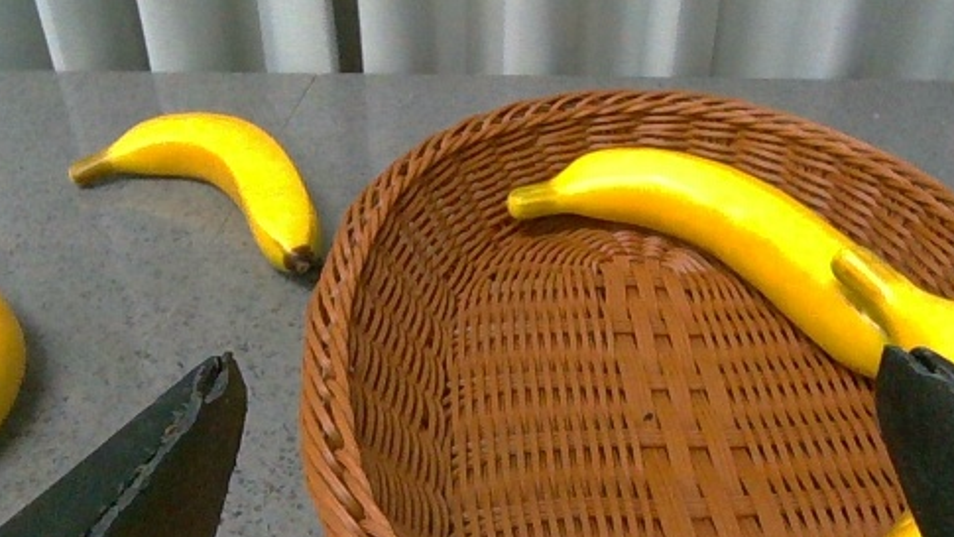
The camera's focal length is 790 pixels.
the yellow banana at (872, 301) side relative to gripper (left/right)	right
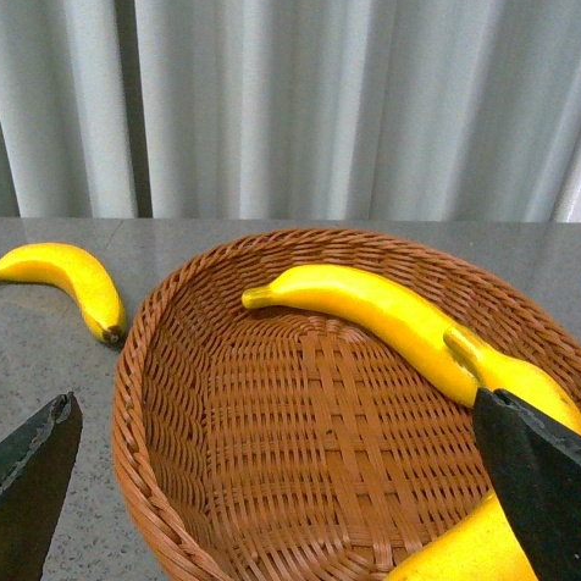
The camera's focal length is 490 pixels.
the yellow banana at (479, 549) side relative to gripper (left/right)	right
